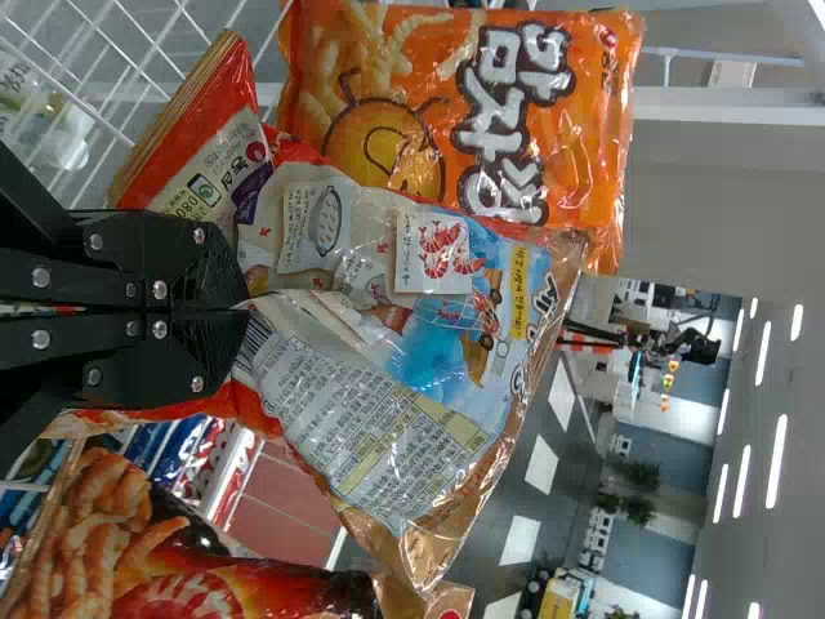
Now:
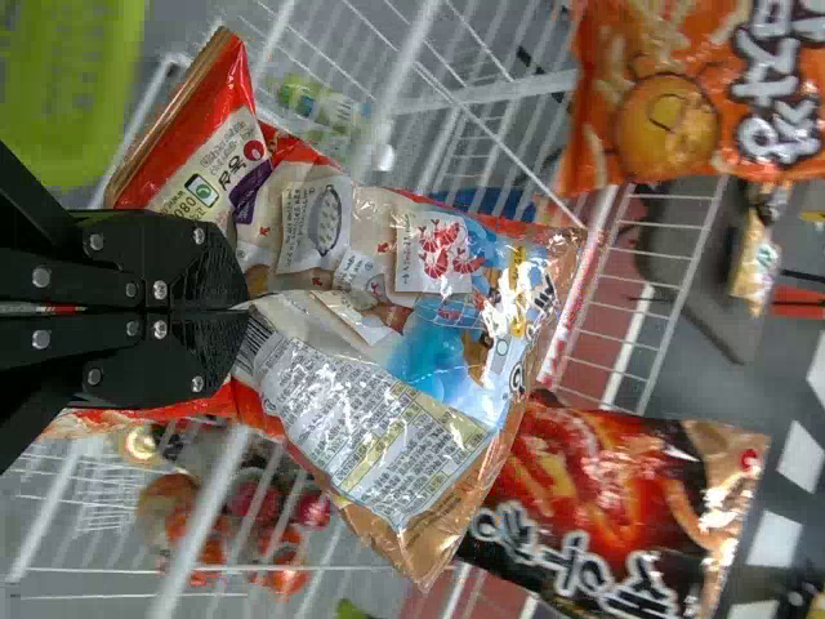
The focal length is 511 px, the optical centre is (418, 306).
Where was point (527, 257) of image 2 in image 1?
moved
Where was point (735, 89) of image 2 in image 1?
[460, 135]
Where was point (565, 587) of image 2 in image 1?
out of view
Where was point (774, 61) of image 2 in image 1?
[500, 111]
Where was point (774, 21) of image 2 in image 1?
[501, 66]
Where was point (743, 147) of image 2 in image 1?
[468, 205]
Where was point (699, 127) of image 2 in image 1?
[421, 174]
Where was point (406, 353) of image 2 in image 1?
moved
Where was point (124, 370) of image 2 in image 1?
on the gripper
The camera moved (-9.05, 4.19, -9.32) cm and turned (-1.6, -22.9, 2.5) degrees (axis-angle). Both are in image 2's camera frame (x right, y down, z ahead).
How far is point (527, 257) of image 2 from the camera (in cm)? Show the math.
Same point in image 1: it moved, so can't triangulate
Depth by eye ≈ 20.4 cm
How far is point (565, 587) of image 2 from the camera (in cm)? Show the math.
Same point in image 1: out of view, so can't triangulate
Depth by eye ≈ 31.9 cm
